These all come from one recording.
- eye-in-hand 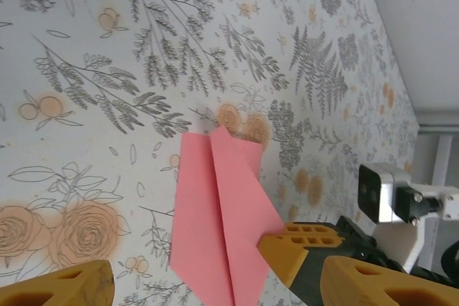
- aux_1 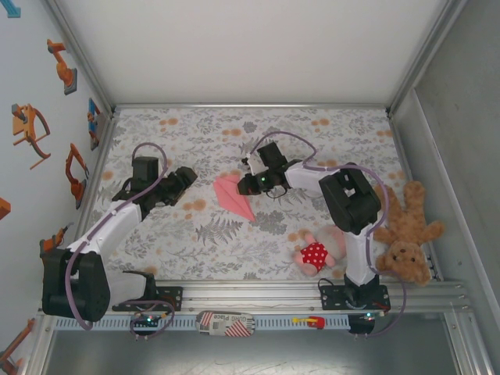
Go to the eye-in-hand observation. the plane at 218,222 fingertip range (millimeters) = 160
